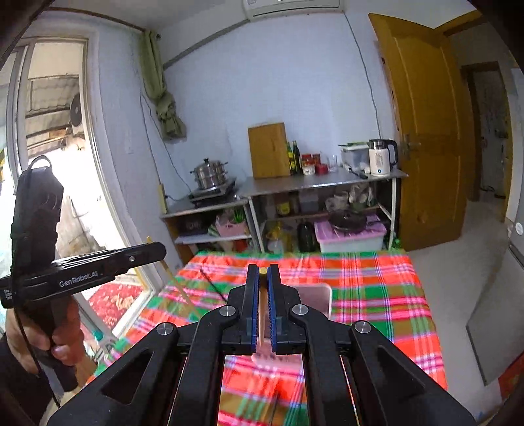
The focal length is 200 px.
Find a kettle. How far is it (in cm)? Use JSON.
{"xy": [381, 164], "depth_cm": 109.0}
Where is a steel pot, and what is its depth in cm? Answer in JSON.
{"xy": [210, 173], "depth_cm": 146.4}
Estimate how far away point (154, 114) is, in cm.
141.3
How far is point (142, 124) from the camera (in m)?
1.27
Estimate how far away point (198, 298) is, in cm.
52.3
